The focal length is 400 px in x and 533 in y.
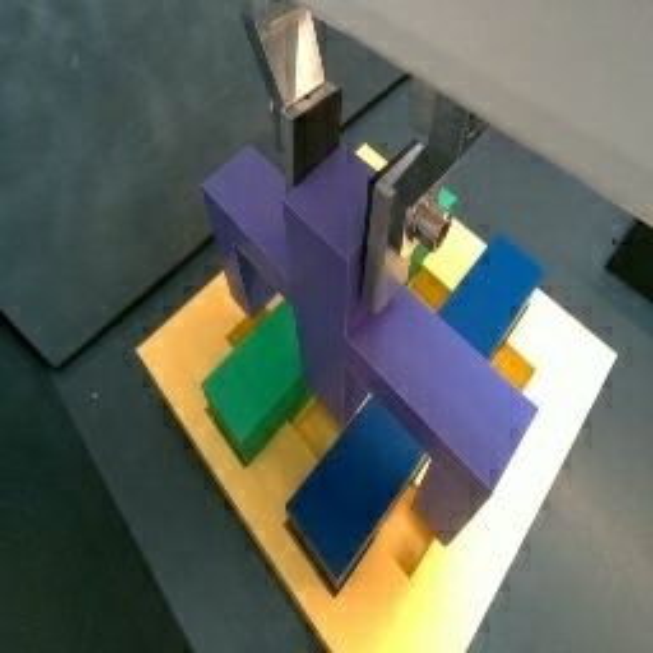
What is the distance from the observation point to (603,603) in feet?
0.83

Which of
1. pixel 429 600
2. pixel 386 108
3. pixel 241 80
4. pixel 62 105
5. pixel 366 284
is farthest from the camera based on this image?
pixel 386 108

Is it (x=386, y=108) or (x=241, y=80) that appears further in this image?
(x=386, y=108)

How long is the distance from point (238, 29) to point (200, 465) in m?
0.29

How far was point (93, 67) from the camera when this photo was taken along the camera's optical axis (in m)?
0.31

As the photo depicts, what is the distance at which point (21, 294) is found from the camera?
296 millimetres

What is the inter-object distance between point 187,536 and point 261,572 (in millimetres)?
54

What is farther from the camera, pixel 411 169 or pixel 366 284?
pixel 366 284

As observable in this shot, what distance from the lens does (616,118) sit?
0.05 meters

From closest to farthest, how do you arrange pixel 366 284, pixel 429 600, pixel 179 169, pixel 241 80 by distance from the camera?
pixel 366 284 < pixel 429 600 < pixel 179 169 < pixel 241 80

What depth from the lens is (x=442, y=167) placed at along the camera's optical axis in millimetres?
107

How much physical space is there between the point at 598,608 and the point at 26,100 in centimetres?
47.1

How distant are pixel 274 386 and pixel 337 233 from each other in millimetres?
110

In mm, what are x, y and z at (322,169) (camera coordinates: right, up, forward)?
(1, 42, 141)

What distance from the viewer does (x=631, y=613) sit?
250mm

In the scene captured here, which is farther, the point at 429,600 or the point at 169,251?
the point at 169,251

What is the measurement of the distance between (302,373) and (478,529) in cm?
11.7

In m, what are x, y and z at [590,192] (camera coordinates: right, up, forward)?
(0.282, 0.106, 0.410)

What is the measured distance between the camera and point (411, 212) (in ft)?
0.36

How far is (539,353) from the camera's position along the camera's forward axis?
0.874 ft

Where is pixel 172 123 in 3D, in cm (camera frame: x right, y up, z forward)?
(-12.7, 13.3, 34.3)

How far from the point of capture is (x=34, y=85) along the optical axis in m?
0.29
